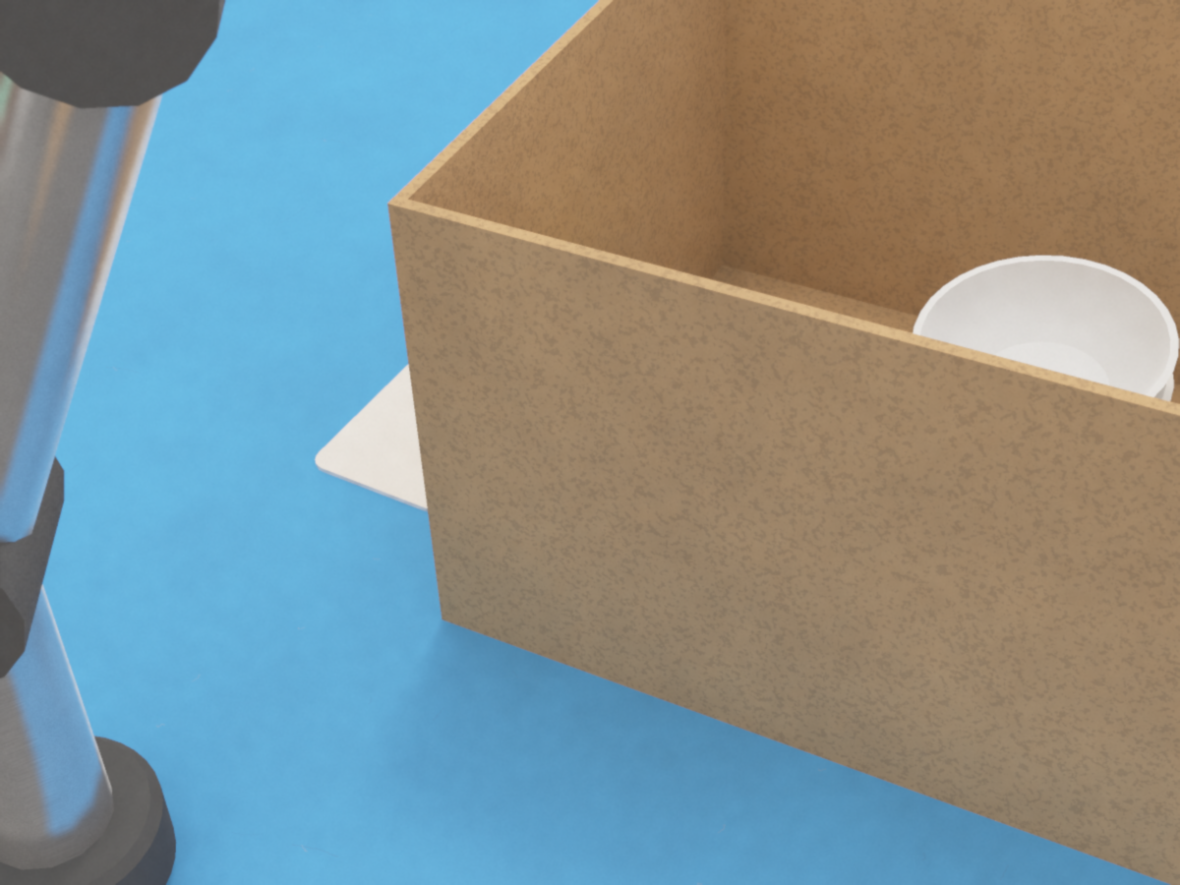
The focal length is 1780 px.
<question>Depth to the spot at (765, 136), please. [cm]</question>
<answer>91.7 cm.</answer>
<question>What's the camera's distance to the spot at (904, 873)? [cm]</question>
<answer>68.3 cm.</answer>
<question>Give the depth of the spot at (85, 436) relative to the camera. [cm]</question>
<answer>89.6 cm.</answer>
